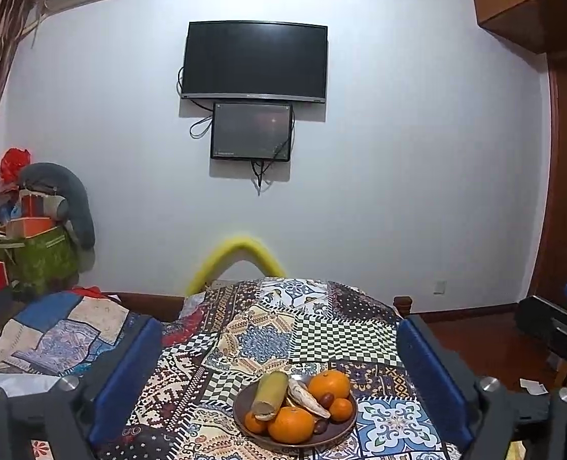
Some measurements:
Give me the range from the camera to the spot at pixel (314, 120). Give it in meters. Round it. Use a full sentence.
Seen from the camera, the spot at pixel (314, 120) lies at a depth of 1.5 m.
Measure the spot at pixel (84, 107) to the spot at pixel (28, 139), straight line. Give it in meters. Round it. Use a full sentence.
The estimated distance from the spot at pixel (28, 139) to the spot at pixel (84, 107) is 0.5 m.
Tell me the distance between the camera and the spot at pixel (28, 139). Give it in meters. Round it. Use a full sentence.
The distance from the camera to the spot at pixel (28, 139) comes out to 1.4 m.
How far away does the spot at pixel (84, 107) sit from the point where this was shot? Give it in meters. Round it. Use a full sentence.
The range from the camera to the spot at pixel (84, 107) is 1.4 m.
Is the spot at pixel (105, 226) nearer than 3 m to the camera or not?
yes
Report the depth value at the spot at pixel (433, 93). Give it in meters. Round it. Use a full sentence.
Seen from the camera, the spot at pixel (433, 93) lies at a depth of 1.5 m.
